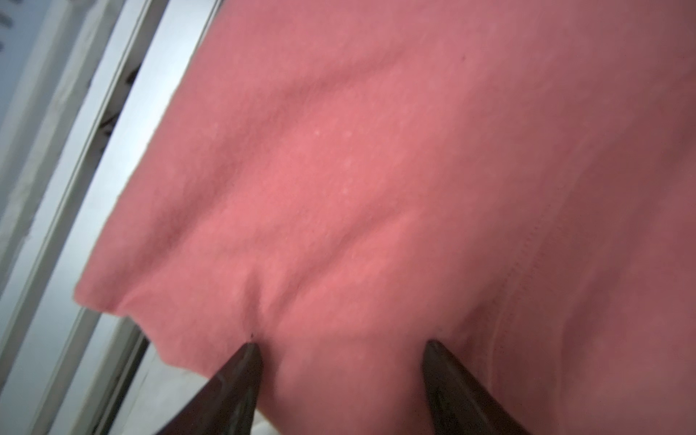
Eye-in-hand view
Estimate how far from the lens the spot at (612, 334) is.
3.4 inches
Where along the depth axis is the spot at (354, 150), counting from the camera?
3.6 inches
At what distance from the camera does the spot at (428, 41) appear?
3.5 inches
Please tell me the depth of the spot at (211, 173) as seen from the camera.
3.6 inches
